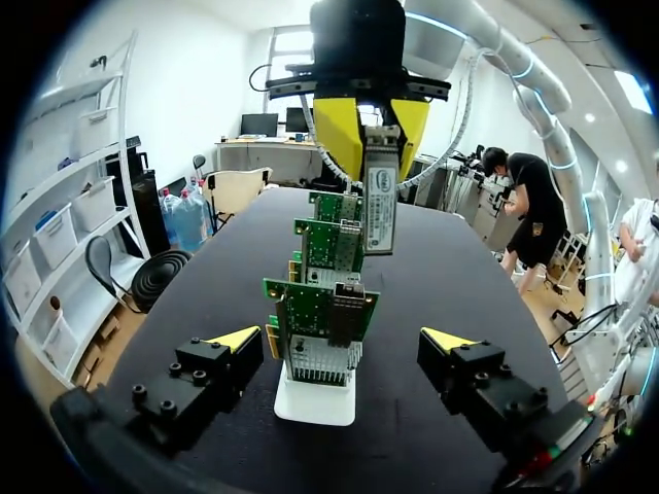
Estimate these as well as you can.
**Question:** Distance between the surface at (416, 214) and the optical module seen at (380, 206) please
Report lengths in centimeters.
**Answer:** 60.0 cm

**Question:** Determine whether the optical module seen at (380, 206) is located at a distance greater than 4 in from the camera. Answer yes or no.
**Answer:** No

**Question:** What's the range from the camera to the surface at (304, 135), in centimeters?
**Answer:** 239.9 cm

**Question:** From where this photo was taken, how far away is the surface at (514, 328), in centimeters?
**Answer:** 27.9 cm

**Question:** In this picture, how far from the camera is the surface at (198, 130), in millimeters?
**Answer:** 1830 mm

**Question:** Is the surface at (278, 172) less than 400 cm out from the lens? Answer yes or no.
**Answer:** Yes

